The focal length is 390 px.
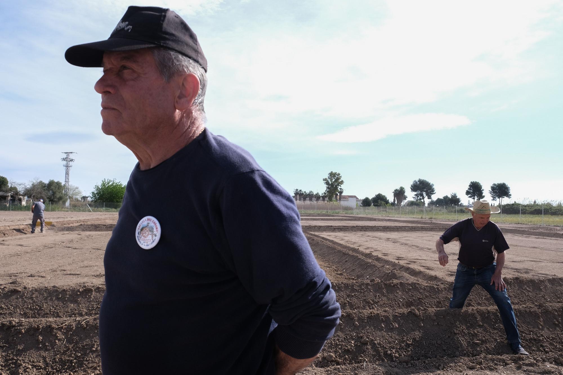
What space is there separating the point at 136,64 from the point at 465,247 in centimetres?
594

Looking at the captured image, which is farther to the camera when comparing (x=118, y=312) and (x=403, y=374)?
(x=403, y=374)

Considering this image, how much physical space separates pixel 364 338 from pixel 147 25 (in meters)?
5.17

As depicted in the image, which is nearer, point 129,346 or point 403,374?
point 129,346

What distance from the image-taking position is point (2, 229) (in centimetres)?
1816

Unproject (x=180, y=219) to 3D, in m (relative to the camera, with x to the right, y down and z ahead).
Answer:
(-0.34, 0.11, 1.30)

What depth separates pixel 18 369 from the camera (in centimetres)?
467

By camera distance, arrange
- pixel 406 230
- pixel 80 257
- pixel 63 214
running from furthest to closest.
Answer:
1. pixel 63 214
2. pixel 406 230
3. pixel 80 257

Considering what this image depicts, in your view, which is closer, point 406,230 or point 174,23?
point 174,23

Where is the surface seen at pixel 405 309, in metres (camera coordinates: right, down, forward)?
(1.95, 1.93, 6.17)

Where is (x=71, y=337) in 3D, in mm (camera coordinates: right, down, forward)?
(-2759, 1973, 5133)

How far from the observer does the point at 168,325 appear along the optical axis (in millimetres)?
1318

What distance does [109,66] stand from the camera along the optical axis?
1.56 meters

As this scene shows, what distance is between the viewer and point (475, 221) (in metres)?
6.17

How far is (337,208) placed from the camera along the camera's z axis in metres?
67.9

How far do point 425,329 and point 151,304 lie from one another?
547 centimetres

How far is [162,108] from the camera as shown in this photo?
1485 mm

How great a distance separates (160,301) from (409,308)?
19.0ft

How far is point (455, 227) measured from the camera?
6312 millimetres

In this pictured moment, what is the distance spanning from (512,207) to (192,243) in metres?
57.7

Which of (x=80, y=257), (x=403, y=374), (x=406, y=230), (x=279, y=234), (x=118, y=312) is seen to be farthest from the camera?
(x=406, y=230)

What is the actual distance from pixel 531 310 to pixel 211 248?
6.86m

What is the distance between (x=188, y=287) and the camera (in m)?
1.29
